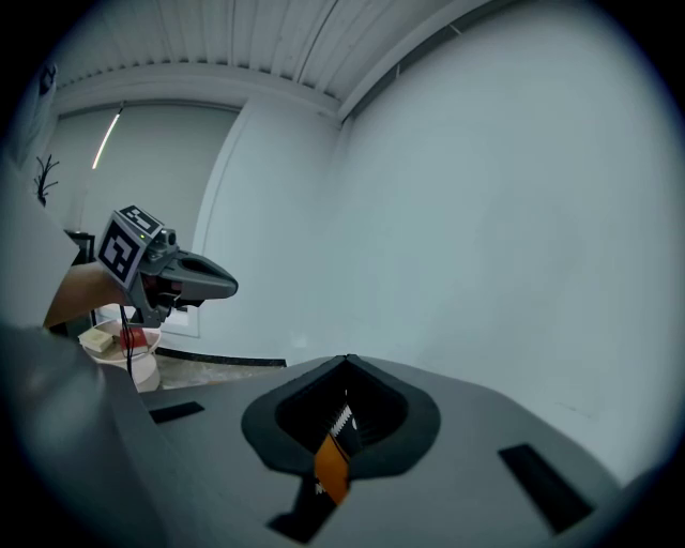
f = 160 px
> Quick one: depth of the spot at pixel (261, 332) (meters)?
About 1.231 m
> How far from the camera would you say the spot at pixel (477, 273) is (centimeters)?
About 33.3 cm
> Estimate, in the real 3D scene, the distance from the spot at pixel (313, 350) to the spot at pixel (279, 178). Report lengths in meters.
About 1.362 m
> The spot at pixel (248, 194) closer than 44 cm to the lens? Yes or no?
No
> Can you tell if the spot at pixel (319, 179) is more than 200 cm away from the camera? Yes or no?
No
